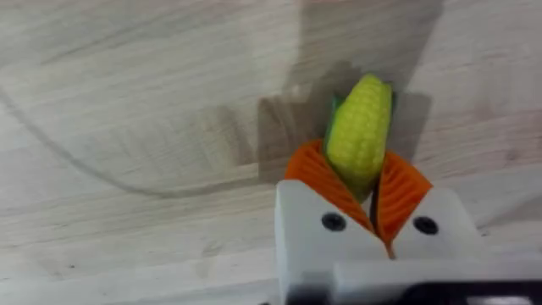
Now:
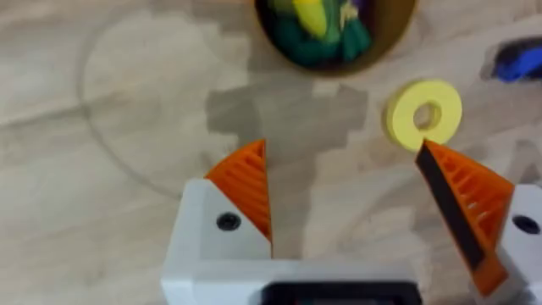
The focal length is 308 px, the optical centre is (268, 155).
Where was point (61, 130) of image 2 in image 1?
out of view
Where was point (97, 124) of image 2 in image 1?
out of view
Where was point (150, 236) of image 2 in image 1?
[140, 200]
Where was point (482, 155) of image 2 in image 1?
out of view
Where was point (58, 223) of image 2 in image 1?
out of view
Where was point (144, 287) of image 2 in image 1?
[137, 264]
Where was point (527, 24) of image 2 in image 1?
out of view
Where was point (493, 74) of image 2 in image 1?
out of view
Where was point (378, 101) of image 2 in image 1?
out of view
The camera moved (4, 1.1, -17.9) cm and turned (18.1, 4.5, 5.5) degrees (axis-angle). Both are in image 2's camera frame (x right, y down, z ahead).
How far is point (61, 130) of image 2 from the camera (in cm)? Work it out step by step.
Same point in image 1: out of view, so can't triangulate
Estimated depth ≈ 34.0 cm
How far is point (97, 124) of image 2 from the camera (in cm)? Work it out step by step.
Same point in image 1: out of view, so can't triangulate
Estimated depth ≈ 34.4 cm
